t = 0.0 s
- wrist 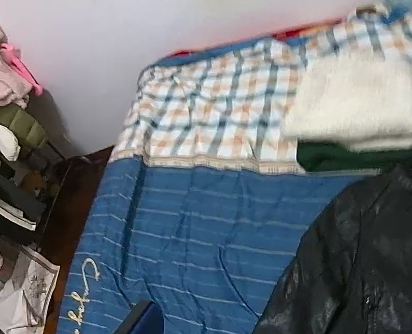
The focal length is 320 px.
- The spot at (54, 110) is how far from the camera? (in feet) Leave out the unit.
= 7.9
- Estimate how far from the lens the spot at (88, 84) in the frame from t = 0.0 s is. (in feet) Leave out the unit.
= 7.2
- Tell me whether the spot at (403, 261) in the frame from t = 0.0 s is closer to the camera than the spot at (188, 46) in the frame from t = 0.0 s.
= yes
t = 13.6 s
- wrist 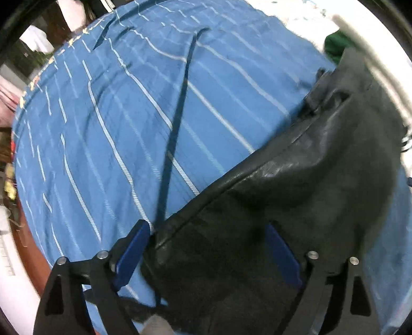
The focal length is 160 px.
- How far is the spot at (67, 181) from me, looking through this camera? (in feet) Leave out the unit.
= 0.5
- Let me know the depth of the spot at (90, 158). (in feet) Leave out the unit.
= 0.5
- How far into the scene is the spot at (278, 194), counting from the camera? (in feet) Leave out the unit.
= 0.5
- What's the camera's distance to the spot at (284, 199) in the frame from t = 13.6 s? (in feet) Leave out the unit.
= 0.5
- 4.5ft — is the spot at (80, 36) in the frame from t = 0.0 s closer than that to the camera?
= no
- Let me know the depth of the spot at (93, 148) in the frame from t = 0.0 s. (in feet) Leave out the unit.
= 9.1
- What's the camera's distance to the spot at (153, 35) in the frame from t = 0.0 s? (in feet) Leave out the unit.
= 6.0
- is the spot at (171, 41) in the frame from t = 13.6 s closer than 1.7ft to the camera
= yes
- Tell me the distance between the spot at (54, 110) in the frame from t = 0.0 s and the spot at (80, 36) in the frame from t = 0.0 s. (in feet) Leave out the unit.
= 2.6
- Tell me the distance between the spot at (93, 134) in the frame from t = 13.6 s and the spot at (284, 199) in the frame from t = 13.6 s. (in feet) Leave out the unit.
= 0.8
